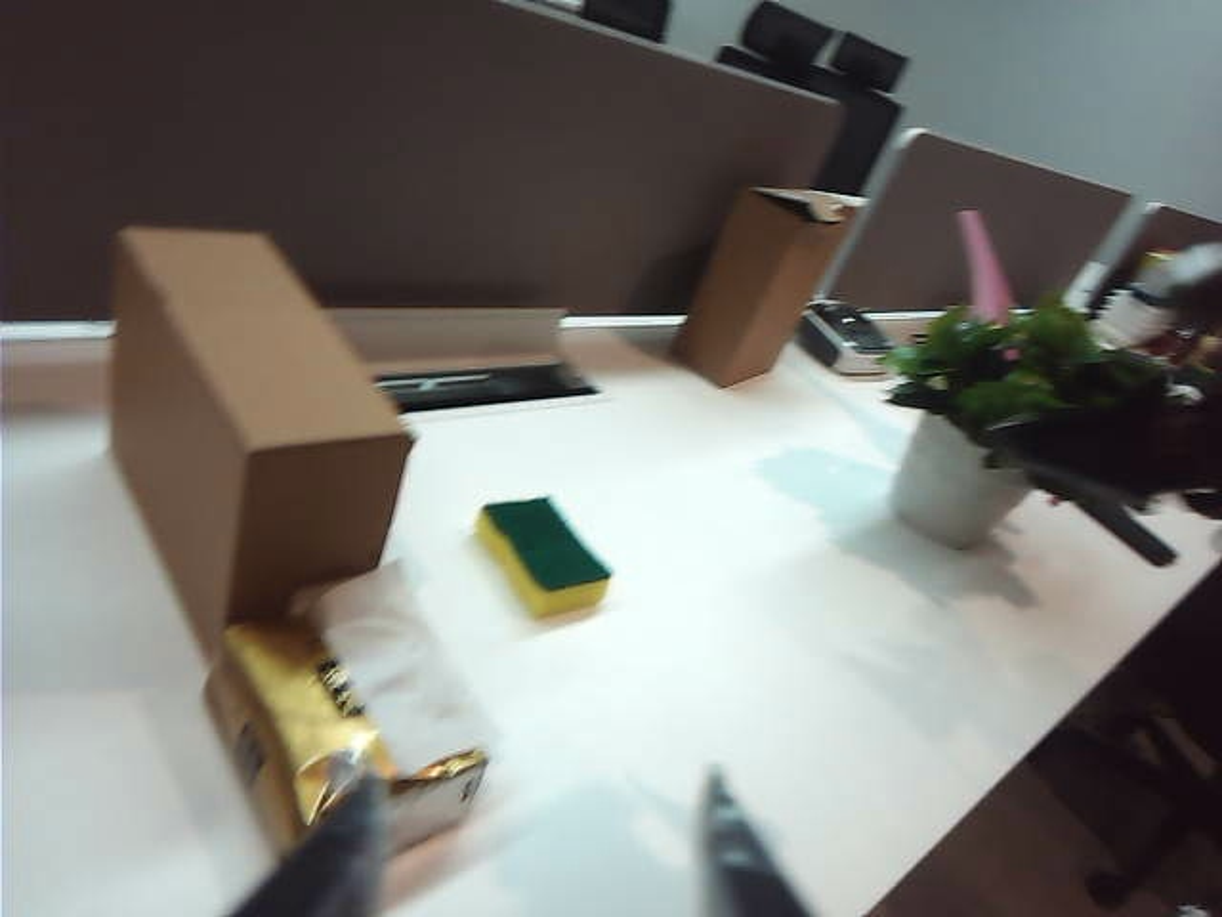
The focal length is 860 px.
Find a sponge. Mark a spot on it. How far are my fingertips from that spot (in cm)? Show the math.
Where the fingertips would meet: at (542, 808), depth ~ 9.5 cm
Sponge: at (558, 577), depth ~ 66.3 cm
Ahead = object depth - fingertip depth = 66.3 - 9.5 = 56.8 cm
Right of the fingertips ~ -4.4 cm
Down from the fingertips ~ 5.2 cm
Total distance = sqrt(ahead**2 + right**2 + down**2) = sqrt(56.8**2 + (-4.4)**2 + 5.2**2) = 57.2 cm
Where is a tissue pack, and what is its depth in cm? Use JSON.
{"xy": [302, 736], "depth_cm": 44.1}
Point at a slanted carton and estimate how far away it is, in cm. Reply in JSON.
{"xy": [260, 447], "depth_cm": 42.8}
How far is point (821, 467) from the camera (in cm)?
107.5
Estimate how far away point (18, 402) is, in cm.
64.5
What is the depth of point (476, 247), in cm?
92.5
